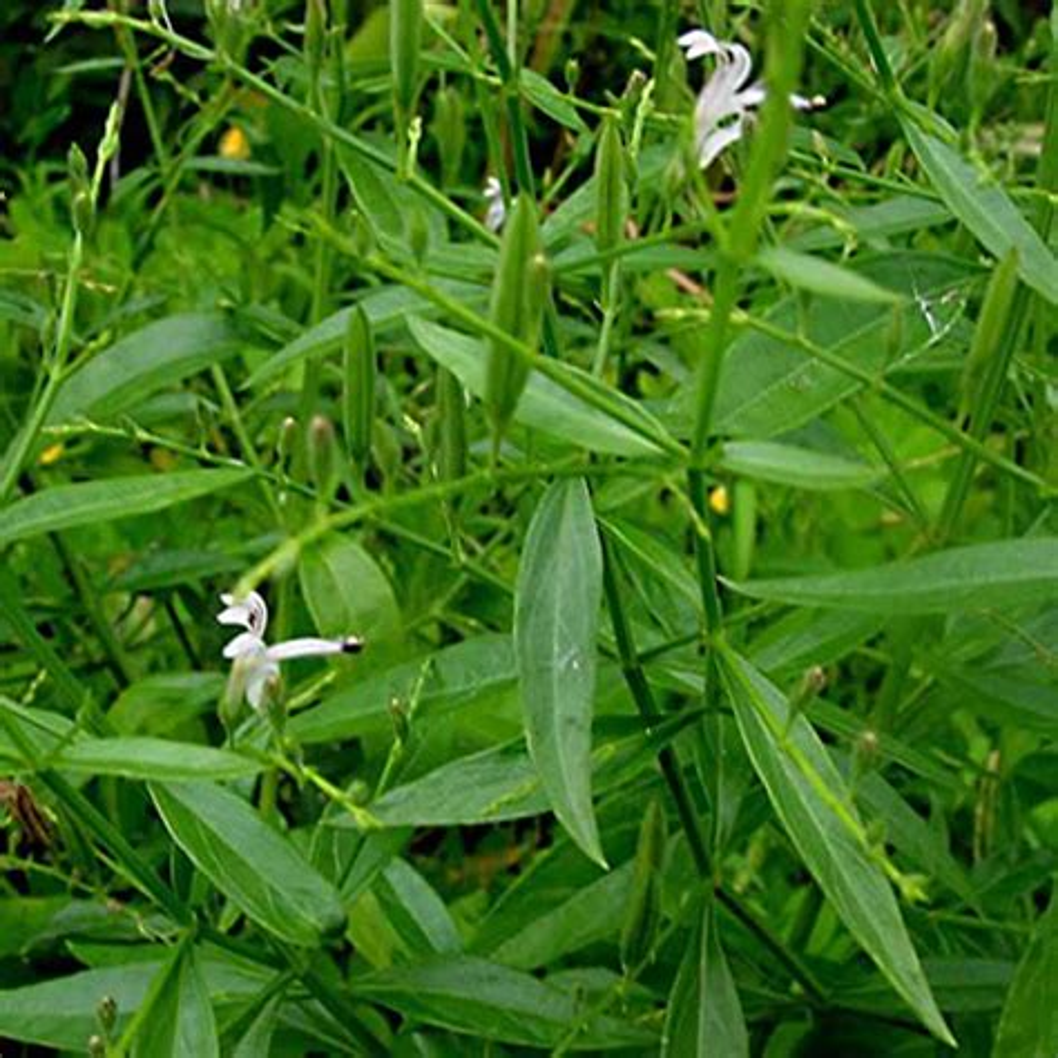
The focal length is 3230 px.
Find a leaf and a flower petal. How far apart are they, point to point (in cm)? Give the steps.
Leaf: at (826, 829), depth ≈ 28.3 cm
Flower petal: at (313, 648), depth ≈ 29.6 cm
Gap across the image ≈ 4.8 cm
Depth gap = 29.6 - 28.3 = 1.3 cm
Distance = sqrt(gap across the image^2 + depth gap^2) = sqrt(4.8^2 + 1.3^2) = 5.0 cm
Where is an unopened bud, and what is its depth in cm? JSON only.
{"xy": [322, 456], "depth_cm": 26.7}
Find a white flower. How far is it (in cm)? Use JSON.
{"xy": [726, 94], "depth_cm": 28.0}
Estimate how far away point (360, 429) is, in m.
0.290
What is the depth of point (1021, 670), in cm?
34.1
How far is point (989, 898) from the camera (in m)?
0.360
